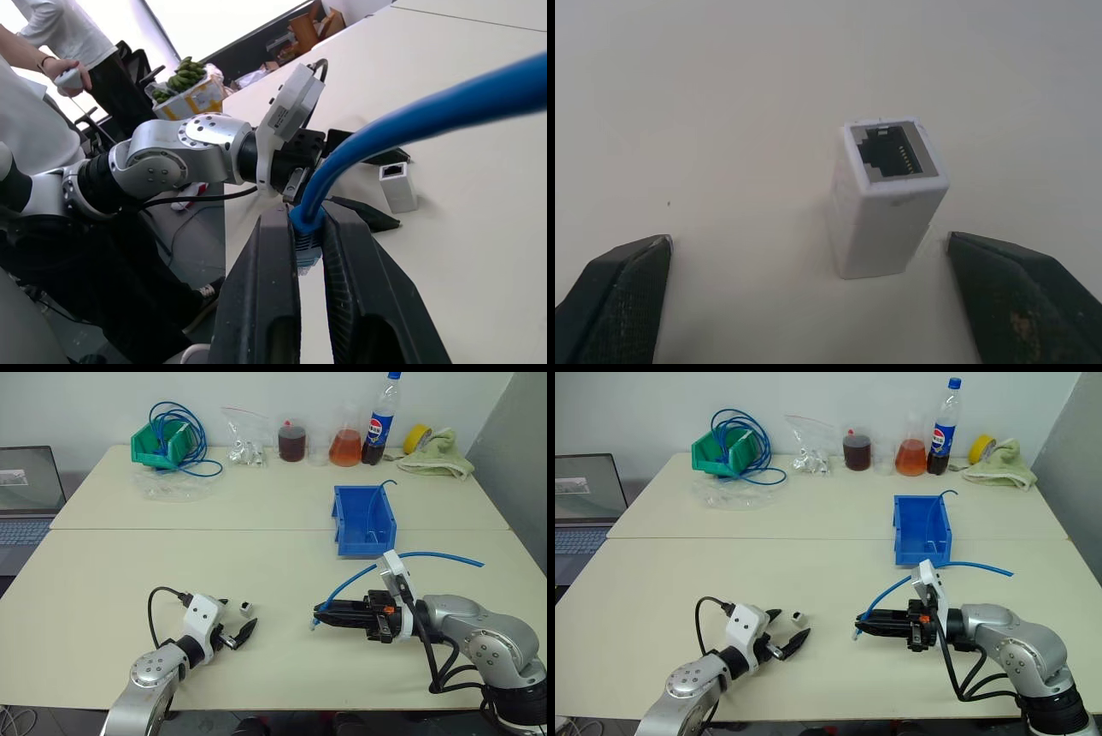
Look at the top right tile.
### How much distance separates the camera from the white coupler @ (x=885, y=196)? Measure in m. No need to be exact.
It's roughly 0.08 m from the lens.

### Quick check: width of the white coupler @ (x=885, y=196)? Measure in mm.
It's about 26 mm across.

